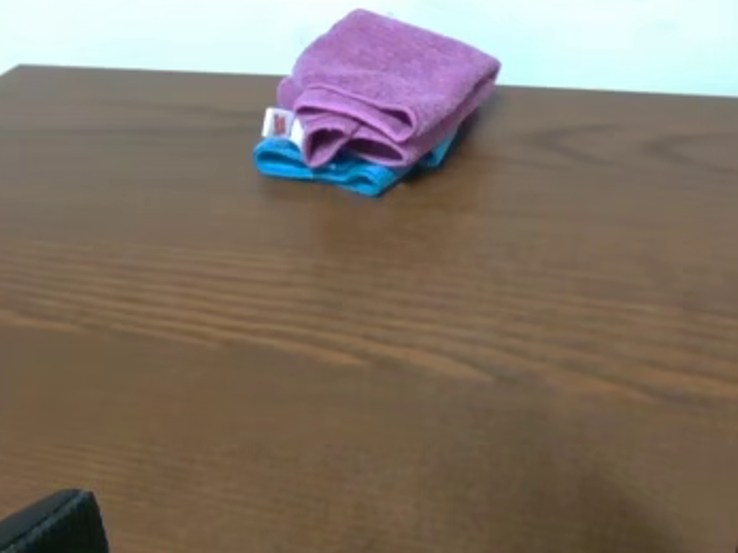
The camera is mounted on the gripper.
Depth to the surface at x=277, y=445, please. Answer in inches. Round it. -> I'd say 12 in.
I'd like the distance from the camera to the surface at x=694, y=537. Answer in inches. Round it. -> It's 10 in away.
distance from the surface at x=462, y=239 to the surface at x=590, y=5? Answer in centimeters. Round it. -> Roughly 28 cm.
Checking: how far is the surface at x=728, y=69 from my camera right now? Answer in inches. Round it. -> Estimated at 22 in.
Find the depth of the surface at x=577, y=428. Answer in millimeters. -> Roughly 298 mm.
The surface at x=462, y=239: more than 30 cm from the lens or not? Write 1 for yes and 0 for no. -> 1
